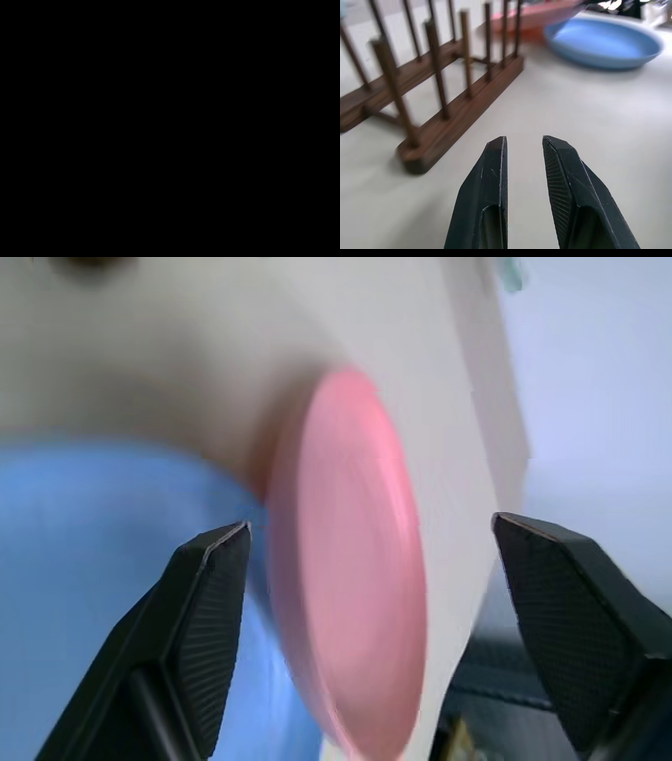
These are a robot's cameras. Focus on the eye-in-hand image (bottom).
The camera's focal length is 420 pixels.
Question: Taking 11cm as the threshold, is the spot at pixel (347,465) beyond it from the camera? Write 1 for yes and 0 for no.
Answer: 1

